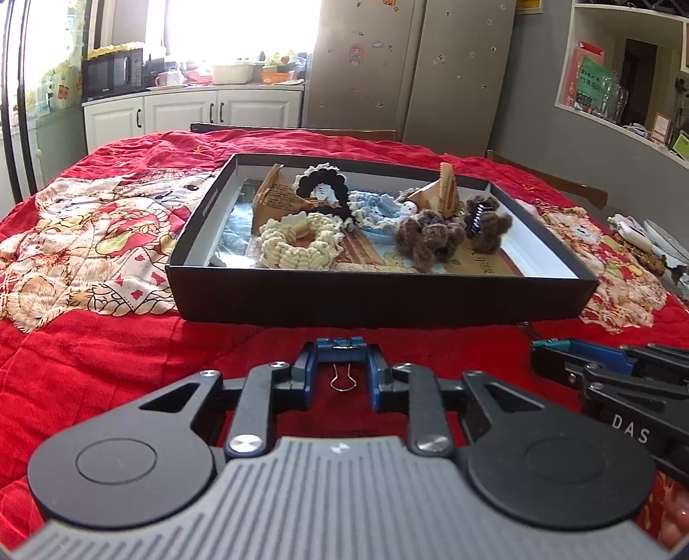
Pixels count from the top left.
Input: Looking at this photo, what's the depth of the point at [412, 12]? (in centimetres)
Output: About 100.5 cm from the camera.
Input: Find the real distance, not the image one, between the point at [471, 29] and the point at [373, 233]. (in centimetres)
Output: About 143.8 cm, straight-line.
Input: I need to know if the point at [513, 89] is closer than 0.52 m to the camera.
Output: No
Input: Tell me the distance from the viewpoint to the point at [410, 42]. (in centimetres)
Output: Estimated at 109.3 cm.
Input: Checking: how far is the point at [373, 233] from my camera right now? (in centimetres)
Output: Estimated at 28.3 cm.
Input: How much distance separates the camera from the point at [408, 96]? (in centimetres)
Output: Roughly 124.7 cm from the viewpoint.
